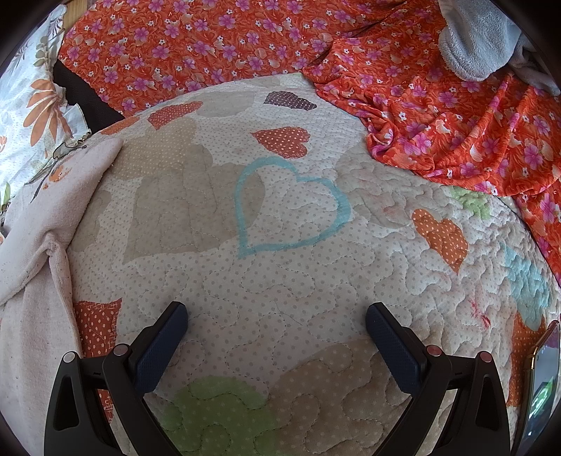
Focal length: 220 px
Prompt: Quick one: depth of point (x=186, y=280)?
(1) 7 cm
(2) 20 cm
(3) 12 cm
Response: (3)

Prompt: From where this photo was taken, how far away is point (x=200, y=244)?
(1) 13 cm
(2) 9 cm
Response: (1)

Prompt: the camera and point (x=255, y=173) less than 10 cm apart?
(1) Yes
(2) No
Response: (2)

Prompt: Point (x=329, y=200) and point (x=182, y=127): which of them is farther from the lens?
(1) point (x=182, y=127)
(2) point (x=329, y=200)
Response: (1)

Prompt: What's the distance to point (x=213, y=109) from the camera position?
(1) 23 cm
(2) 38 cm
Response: (1)

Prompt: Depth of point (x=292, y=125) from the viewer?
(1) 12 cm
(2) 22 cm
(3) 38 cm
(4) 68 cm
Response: (2)

